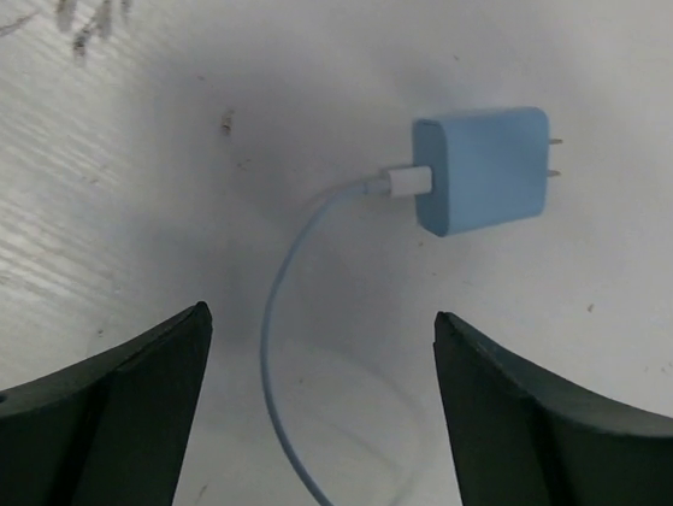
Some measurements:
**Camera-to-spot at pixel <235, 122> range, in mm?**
160 millimetres.

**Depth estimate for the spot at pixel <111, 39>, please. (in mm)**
Maybe 142 millimetres.

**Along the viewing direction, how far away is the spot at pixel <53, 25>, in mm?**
It's about 138 millimetres away.

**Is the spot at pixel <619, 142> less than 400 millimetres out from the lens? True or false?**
True.

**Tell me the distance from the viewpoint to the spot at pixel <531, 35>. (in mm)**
It's 180 millimetres away.

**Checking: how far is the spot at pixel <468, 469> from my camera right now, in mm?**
Roughly 107 millimetres.

